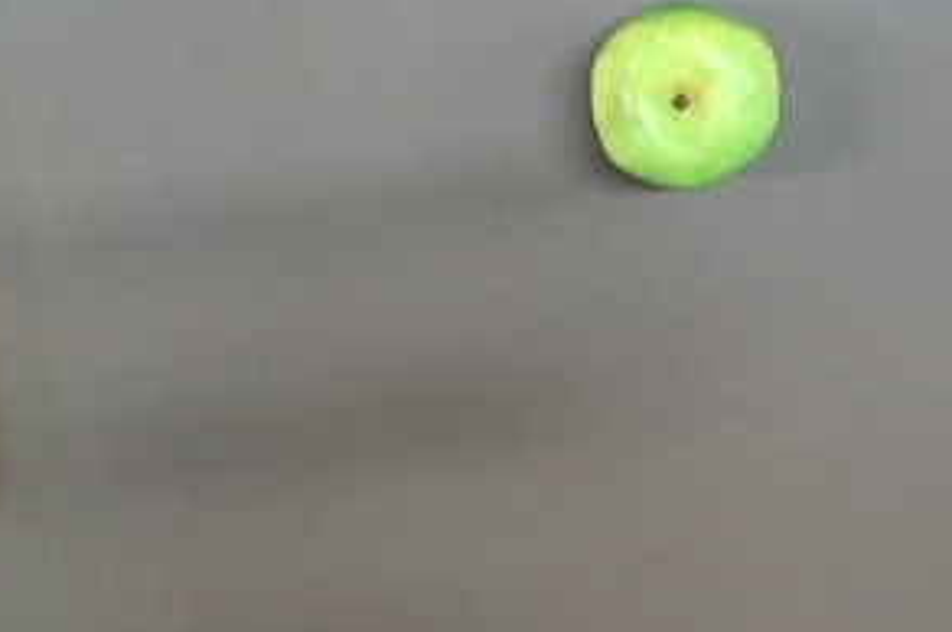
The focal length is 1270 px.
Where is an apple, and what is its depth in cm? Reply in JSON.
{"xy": [679, 79], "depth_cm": 48.8}
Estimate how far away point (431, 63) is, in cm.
56.3
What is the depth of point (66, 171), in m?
0.579
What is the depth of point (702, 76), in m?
0.486
